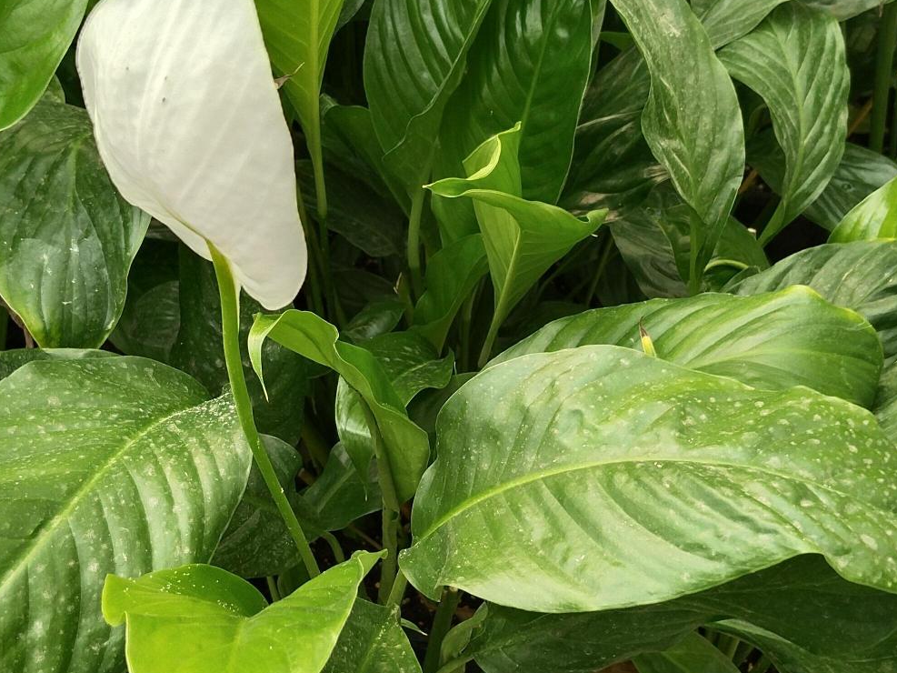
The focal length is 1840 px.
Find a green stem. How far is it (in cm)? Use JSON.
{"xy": [246, 408], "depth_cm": 57.6}
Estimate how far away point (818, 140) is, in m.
0.755
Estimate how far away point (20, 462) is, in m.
0.597
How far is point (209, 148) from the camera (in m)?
0.481
